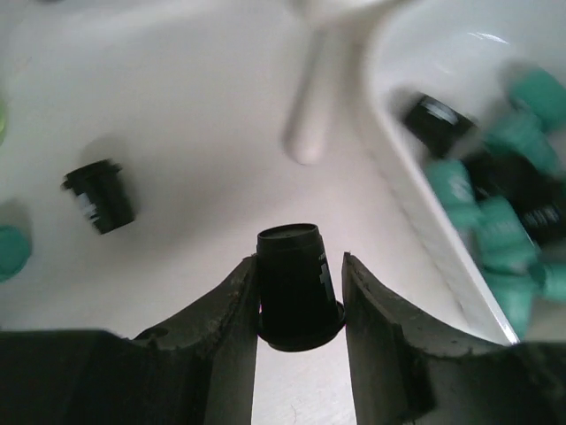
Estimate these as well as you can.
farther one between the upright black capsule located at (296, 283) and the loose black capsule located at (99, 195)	the loose black capsule
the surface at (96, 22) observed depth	24 cm
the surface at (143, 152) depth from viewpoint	24 cm
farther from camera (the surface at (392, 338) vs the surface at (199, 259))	the surface at (199, 259)
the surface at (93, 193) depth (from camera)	21 cm
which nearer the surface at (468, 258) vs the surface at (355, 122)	the surface at (468, 258)
